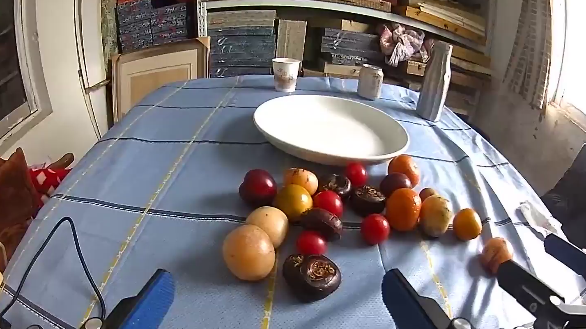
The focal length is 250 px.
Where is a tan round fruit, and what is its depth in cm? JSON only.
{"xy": [247, 250], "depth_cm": 19.1}
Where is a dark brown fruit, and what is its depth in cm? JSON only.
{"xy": [366, 200], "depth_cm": 26.4}
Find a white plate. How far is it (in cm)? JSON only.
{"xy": [325, 130], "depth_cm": 42.0}
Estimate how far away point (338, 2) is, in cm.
105.0
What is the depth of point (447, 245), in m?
0.234
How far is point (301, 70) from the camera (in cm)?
138.7
